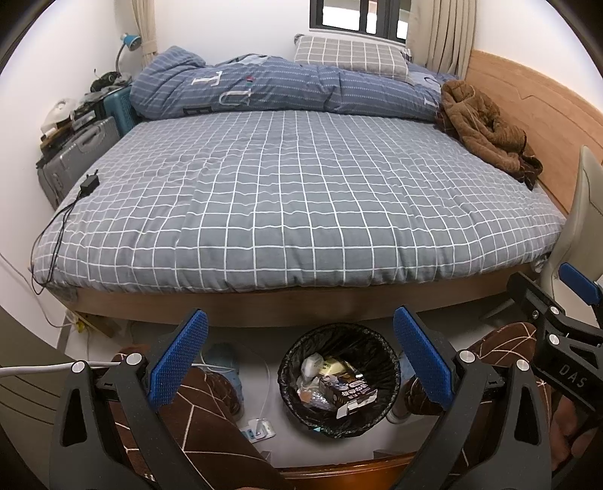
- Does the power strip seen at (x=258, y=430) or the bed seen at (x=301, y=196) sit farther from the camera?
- the power strip
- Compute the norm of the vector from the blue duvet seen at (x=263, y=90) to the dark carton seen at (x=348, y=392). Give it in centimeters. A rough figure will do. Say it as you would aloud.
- one hundred thirteen centimetres
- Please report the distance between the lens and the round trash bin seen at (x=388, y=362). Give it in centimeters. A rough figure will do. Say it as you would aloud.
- forty-nine centimetres
